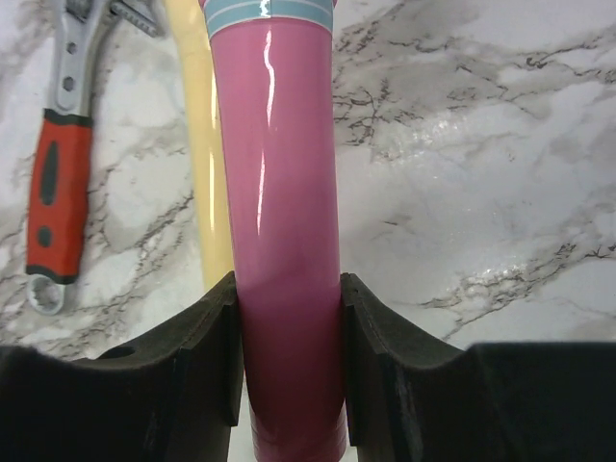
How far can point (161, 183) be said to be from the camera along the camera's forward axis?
9.23 inches

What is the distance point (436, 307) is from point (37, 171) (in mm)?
256

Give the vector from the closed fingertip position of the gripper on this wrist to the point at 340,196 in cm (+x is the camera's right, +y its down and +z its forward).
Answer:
(2.3, -4.0, 6.4)

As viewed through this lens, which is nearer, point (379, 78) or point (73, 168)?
point (379, 78)

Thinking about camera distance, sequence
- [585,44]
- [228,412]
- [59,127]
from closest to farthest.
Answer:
[228,412], [585,44], [59,127]

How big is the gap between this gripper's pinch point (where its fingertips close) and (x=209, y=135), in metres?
0.090

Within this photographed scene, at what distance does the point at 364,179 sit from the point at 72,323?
223 mm

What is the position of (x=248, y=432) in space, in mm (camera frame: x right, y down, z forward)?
(-40, 129, 243)

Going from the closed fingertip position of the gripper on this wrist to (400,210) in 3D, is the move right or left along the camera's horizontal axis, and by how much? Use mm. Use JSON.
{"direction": "right", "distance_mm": 56}

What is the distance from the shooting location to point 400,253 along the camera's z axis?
0.690 feet

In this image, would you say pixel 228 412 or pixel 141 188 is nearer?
pixel 228 412

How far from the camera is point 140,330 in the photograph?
0.250m

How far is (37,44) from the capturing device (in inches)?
9.47

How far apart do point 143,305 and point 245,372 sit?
0.158 metres

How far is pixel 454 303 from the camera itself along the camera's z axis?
20.8 cm

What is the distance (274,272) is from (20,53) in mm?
262

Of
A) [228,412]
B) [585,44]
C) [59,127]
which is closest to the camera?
[228,412]

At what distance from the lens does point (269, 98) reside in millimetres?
94

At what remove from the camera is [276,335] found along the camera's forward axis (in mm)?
107

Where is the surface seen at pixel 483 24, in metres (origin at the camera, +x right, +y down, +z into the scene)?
(0.087, -0.105, 0.189)

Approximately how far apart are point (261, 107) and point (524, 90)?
15.8 cm

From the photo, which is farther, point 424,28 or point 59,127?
point 59,127

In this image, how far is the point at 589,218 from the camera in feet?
0.621

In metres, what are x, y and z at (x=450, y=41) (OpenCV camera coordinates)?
(0.072, -0.098, 0.192)

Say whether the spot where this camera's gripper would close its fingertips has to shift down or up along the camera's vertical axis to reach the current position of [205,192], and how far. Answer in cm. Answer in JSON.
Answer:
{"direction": "up", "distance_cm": 4.1}

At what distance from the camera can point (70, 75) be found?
0.228 m

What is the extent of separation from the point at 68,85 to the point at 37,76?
0.033 metres
